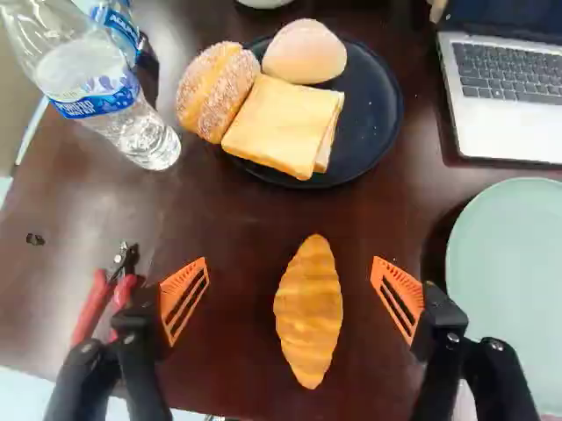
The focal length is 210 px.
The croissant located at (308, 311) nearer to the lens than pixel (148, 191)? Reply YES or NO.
YES.
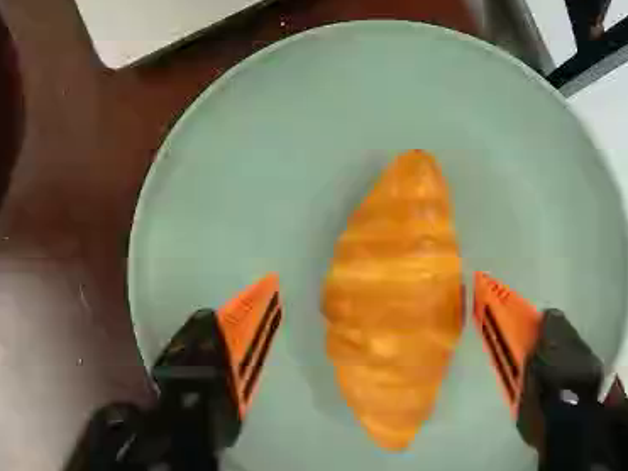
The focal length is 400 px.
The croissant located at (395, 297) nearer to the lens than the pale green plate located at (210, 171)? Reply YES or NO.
YES.
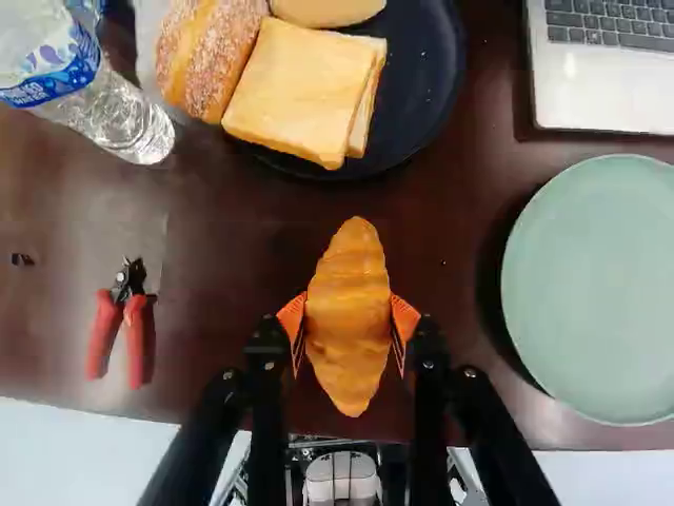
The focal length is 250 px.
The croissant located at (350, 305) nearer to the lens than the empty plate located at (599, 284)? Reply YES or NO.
YES.
